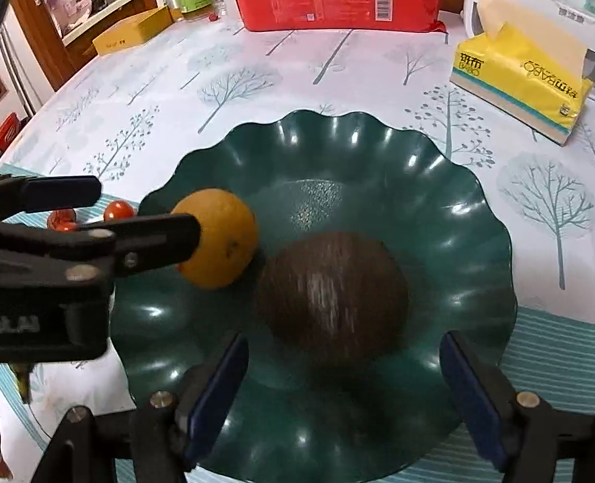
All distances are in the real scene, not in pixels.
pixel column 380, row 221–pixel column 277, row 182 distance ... 8.0 cm.
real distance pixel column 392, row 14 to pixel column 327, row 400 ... 43.6 cm.
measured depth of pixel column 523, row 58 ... 20.0 cm.
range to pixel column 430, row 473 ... 12.1 cm.
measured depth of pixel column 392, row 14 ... 33.2 cm.
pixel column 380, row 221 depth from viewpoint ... 19.5 cm.
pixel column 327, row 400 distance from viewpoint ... 14.3 cm.
